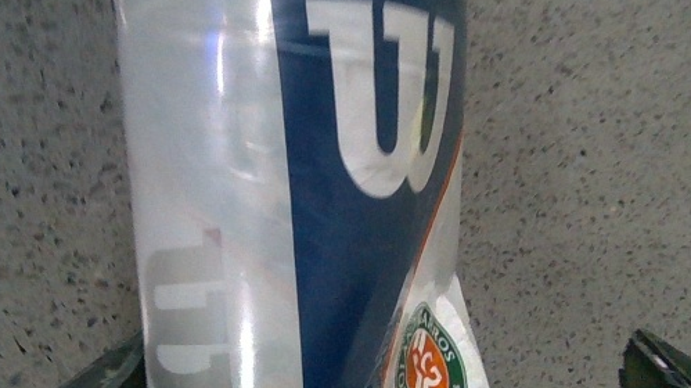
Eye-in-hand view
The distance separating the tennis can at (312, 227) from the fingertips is 3.6 centimetres.
